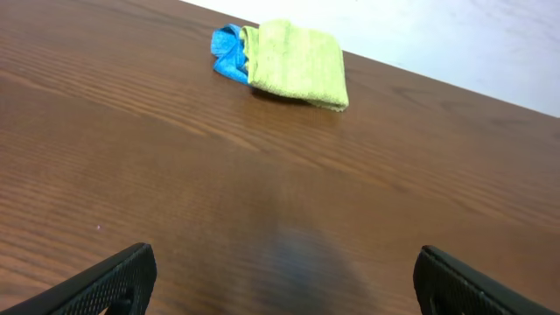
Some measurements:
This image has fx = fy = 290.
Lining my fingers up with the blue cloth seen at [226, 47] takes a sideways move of 8.4 cm left.
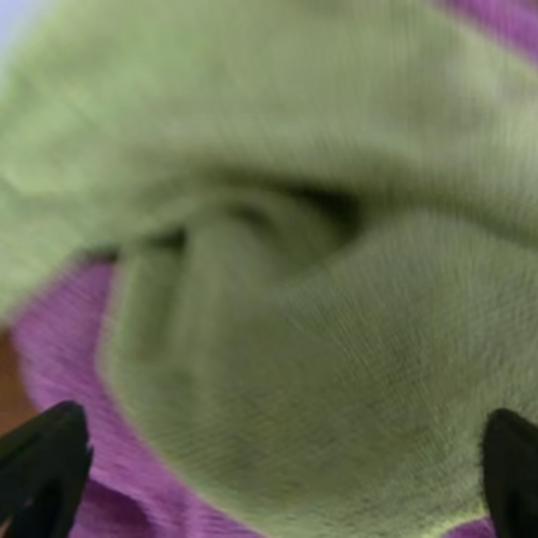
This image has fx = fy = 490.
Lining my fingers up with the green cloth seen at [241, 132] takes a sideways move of 1.4 cm left.
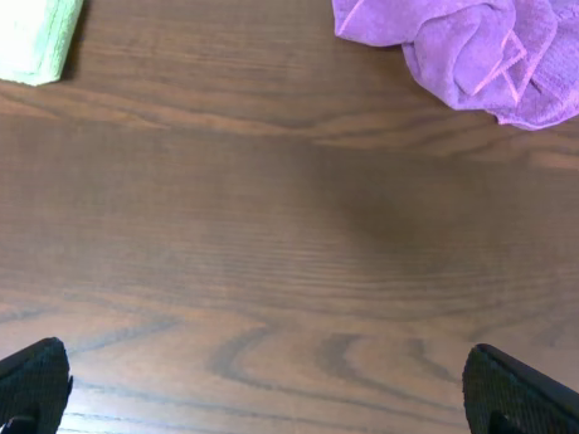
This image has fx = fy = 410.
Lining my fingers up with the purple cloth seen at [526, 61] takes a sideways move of 26.0 cm right.
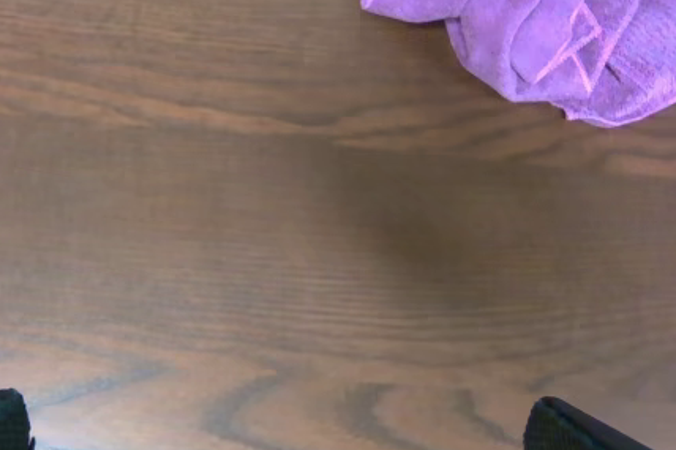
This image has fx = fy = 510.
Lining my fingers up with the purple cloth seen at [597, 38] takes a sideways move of 25.5 cm right.
